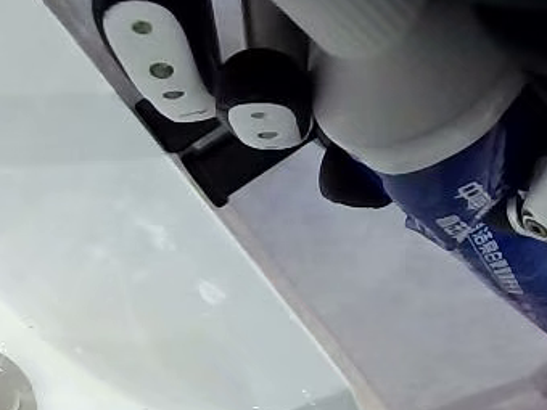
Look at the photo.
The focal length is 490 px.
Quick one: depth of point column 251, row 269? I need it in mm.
The camera is 320 mm from point column 251, row 269.
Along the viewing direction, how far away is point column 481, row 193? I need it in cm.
Point column 481, row 193 sits about 9 cm away.
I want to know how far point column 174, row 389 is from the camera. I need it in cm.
Its depth is about 32 cm.
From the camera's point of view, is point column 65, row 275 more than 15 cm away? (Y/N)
Y
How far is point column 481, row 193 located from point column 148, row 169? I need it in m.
I'd say 0.23 m.
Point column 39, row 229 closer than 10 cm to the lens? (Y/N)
N
